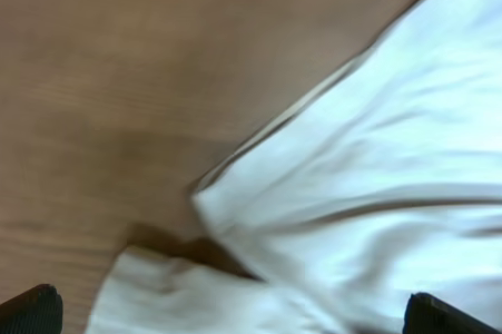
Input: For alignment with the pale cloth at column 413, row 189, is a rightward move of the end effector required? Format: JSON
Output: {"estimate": true}
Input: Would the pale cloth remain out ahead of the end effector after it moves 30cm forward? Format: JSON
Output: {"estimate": false}
